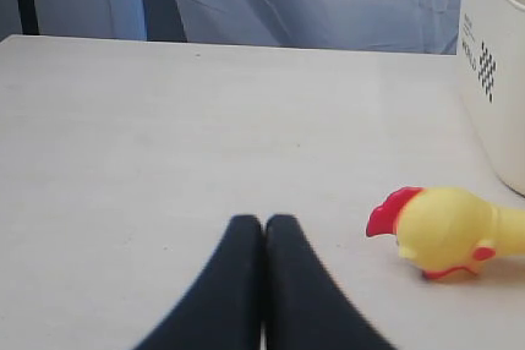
Q1. How far forward is the long yellow rubber chicken at <447, 228>, measured from the fingertips along where the gripper points? Give it in m. Leave out the unit.
A1. 0.200

Q2. How far to the left or right of where the gripper is pointing is the long yellow rubber chicken at <447, 228>? Give it in m.
A2. right: 0.107

